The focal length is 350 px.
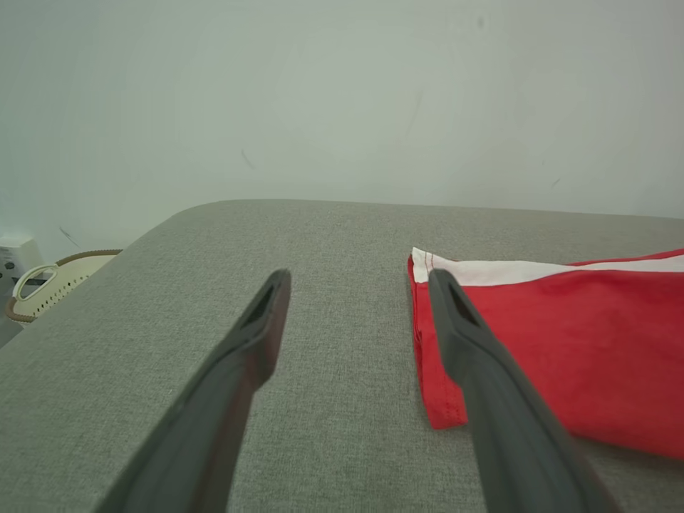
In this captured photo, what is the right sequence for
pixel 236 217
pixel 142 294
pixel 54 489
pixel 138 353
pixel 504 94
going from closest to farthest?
pixel 54 489
pixel 138 353
pixel 142 294
pixel 236 217
pixel 504 94

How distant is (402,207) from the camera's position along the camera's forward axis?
1.433 feet

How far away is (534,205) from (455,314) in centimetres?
61.6

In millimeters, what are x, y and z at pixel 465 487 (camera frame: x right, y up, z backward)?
(60, -112, -167)

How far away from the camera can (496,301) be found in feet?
0.80

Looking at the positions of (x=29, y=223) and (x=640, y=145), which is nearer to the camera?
(x=640, y=145)

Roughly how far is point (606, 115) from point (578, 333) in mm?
500

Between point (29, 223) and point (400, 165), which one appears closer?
point (400, 165)

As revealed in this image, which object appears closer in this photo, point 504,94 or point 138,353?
point 138,353

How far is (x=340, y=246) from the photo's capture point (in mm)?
346

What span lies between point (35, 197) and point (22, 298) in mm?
205

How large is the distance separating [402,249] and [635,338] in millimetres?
190

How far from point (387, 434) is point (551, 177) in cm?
56.3

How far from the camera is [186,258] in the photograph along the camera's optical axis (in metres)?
0.35

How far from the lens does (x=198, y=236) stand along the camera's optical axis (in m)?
0.39

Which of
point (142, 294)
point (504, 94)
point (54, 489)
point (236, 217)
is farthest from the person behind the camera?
point (504, 94)

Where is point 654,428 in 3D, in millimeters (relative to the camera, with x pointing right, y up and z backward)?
(156, -87, -165)

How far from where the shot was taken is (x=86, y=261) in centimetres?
72.3

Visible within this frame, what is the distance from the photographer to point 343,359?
0.750ft

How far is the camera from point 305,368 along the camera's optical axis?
22.5 cm

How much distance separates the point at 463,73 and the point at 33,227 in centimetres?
90.7

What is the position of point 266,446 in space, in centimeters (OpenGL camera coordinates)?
(-4.1, -10.1, -18.7)

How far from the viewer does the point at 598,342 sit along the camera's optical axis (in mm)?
201
